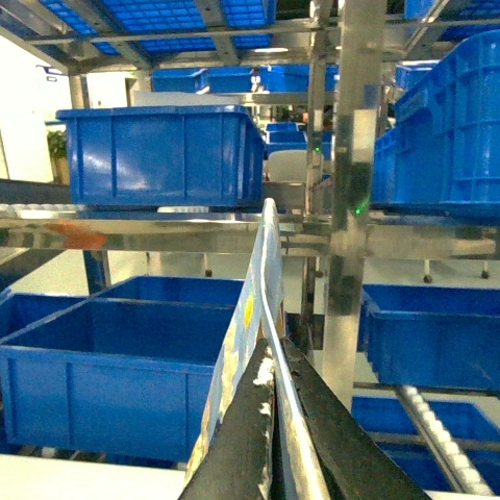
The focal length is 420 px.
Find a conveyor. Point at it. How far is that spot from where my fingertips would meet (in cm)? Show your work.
Where the fingertips would meet: pixel (271, 354), depth ≈ 10.0 cm
Conveyor: pixel (433, 427), depth ≈ 78.0 cm
Ahead = object depth − fingertip depth = 78.0 − 10.0 = 68.0 cm
Right of the fingertips ≈ 36.2 cm
Down from the fingertips ≈ 29.1 cm
Straight-line distance = √(ahead² + right² + down²) = √(68.0² + 36.2² + 29.1²) = 82.3 cm
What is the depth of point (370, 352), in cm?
102.8
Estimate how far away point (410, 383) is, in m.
0.96
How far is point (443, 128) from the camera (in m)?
0.47
